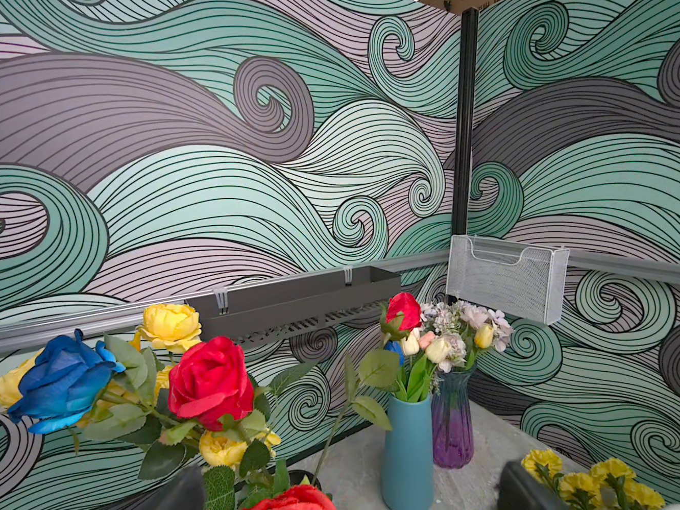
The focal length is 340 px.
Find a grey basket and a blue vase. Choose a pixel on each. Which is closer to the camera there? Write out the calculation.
Grey basket: pixel (507, 276), depth ≈ 79.2 cm
Blue vase: pixel (409, 467), depth ≈ 61.3 cm
Comparison: 61.3 < 79.2
Closer to the camera: blue vase
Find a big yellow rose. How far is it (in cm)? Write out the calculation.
Pixel: (170, 327)
Opposite edges: (168, 349), (170, 304)
Span in the image = √((170 - 168)² + (349 - 304)²) = 45 px
Physical span ≈ 4.2 cm
Depth = focal length · physical span / span in the image = 340 · 4.2 / 45 = 31.7 cm
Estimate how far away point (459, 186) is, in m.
0.939
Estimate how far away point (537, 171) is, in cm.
78.4
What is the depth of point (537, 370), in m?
0.860
